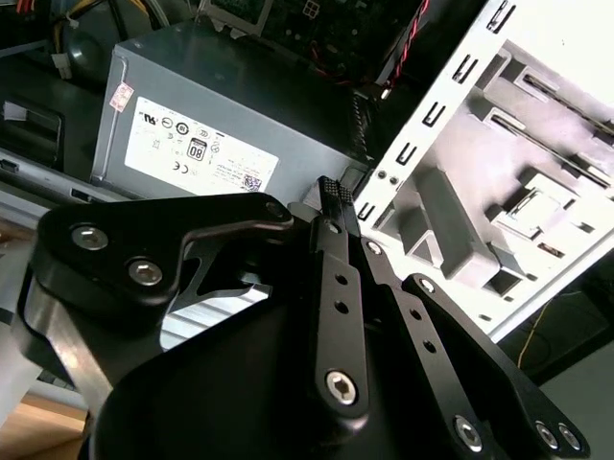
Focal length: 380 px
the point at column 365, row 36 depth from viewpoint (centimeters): 29
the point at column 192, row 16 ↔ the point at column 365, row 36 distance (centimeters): 14
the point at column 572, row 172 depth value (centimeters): 35
